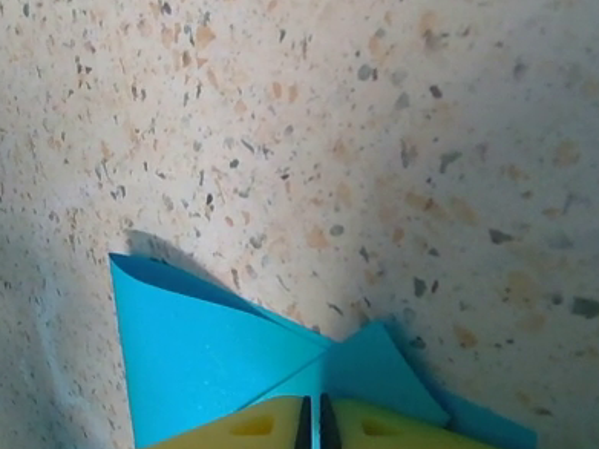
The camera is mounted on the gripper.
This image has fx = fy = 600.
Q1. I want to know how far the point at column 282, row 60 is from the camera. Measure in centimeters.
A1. 8.6 centimeters

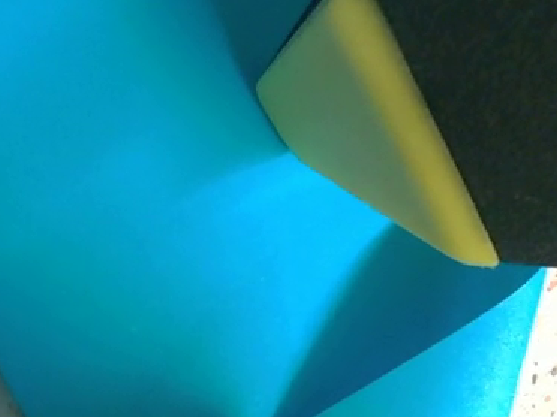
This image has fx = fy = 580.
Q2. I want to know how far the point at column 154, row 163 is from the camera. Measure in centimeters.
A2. 8.3 centimeters

